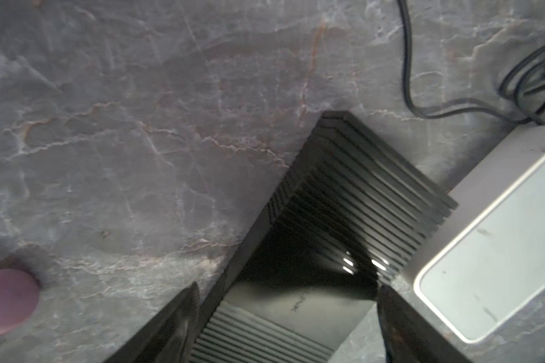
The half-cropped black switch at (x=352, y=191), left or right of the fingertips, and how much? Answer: 30 mm to the right
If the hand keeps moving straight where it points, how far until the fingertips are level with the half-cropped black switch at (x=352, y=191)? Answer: around 14 mm
